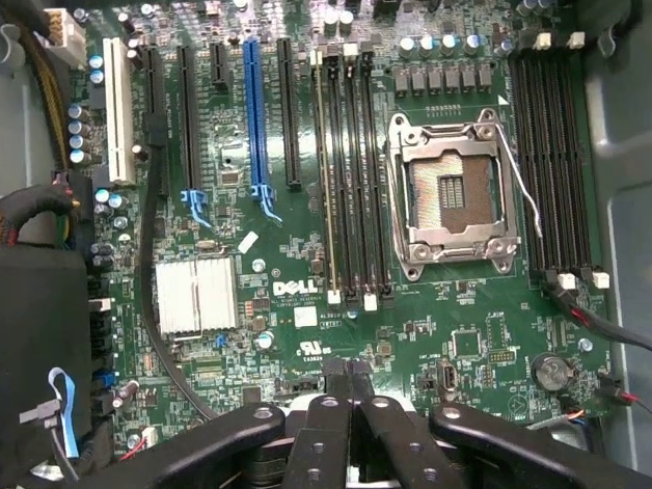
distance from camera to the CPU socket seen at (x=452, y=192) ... 9.8 in
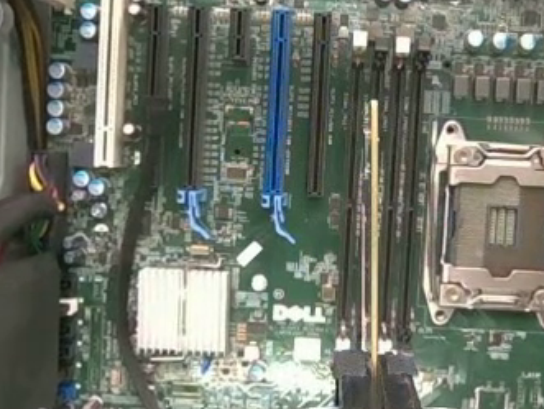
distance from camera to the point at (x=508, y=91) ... 12.2 in
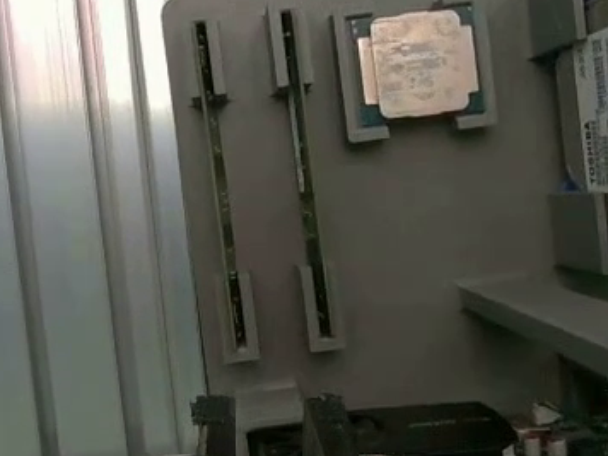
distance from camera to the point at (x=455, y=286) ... 12.2 in
